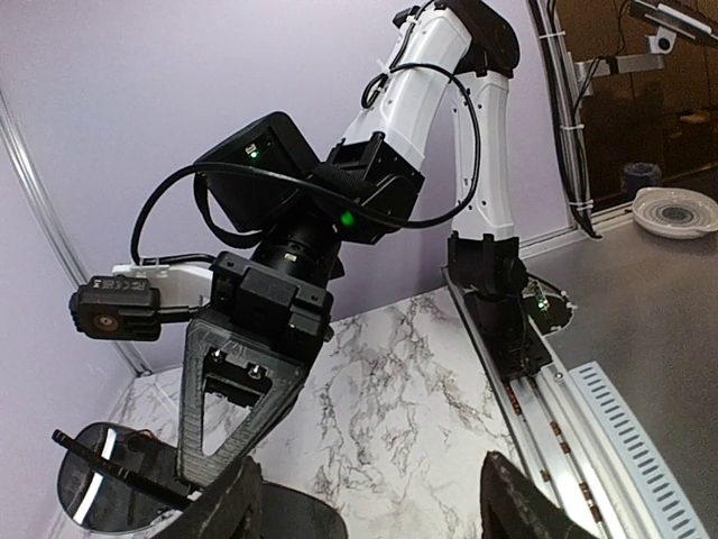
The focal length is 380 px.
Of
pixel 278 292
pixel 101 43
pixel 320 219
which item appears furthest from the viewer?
pixel 101 43

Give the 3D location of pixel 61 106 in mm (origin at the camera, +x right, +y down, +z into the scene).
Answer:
(-600, -336, 525)

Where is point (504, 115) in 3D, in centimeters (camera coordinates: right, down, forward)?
(15.8, -18.5, 38.6)

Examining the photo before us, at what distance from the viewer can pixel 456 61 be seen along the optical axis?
32.2 cm

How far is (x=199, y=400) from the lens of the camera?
0.162 metres

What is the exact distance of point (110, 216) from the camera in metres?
0.635

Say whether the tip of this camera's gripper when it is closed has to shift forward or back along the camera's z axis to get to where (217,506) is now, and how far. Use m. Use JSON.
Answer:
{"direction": "back", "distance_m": 0.027}

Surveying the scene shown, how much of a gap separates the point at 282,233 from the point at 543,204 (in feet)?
1.844

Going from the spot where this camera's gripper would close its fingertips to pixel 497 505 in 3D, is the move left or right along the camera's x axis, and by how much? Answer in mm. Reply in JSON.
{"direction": "right", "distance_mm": 31}

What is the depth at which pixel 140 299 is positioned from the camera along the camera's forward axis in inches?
7.10

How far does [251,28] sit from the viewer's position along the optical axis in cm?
50.2

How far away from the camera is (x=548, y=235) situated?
2.163 feet

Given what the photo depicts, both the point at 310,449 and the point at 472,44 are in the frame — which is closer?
the point at 472,44

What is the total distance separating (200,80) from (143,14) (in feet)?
0.588

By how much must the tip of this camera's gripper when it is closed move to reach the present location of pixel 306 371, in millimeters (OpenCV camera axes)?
(-31, -6, 93)

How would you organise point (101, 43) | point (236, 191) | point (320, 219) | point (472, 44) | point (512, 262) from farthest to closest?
1. point (101, 43)
2. point (512, 262)
3. point (472, 44)
4. point (320, 219)
5. point (236, 191)

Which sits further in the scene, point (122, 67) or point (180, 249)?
point (180, 249)

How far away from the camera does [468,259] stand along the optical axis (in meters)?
0.430

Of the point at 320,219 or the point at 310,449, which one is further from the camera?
the point at 310,449

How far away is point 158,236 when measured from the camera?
2.168 ft

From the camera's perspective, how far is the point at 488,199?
0.401 m

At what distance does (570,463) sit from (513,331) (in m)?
0.197

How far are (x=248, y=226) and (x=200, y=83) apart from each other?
1.525ft

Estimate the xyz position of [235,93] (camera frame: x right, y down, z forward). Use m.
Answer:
(-0.216, -0.302, 0.551)

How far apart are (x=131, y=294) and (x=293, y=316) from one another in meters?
0.094

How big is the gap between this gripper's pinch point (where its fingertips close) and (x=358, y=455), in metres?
0.340

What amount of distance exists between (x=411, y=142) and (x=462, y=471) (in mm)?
312
